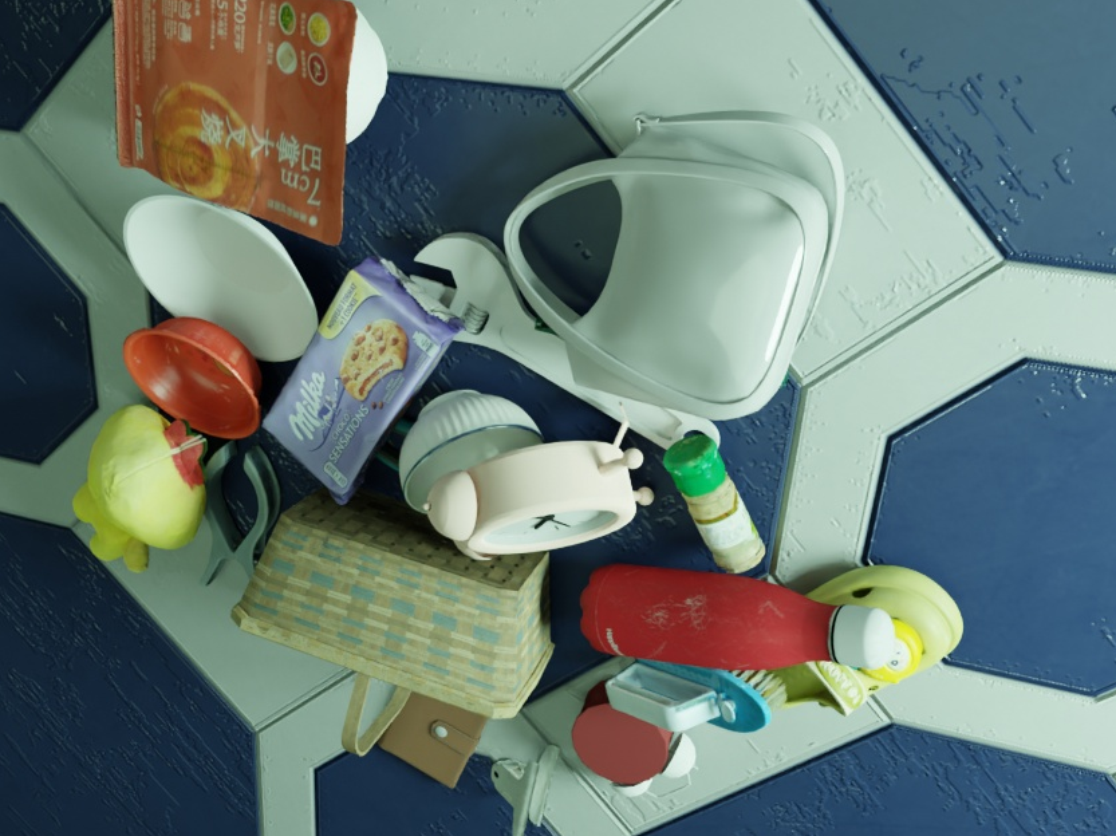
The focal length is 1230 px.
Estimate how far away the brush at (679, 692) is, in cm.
97.0
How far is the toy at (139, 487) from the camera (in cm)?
110.3
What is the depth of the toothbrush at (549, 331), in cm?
90.8
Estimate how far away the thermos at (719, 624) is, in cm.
93.0
